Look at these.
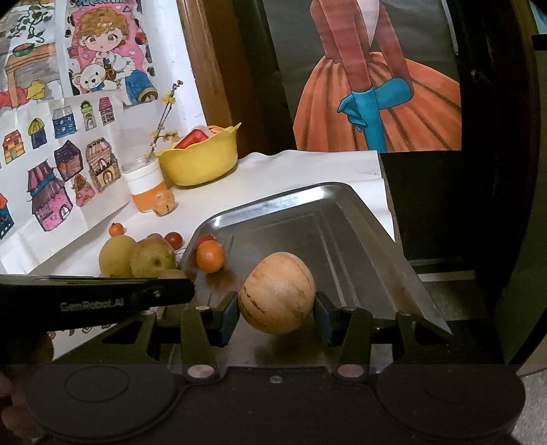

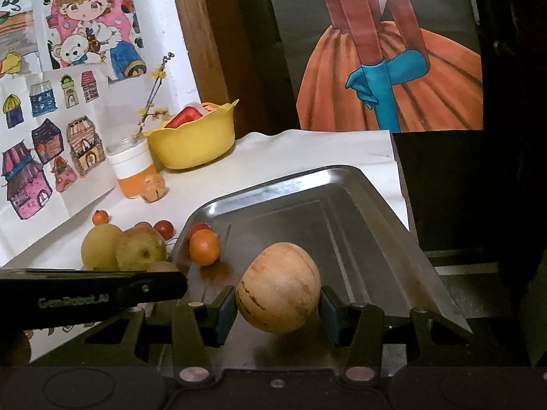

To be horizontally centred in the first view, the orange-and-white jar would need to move right.
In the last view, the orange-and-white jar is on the left.
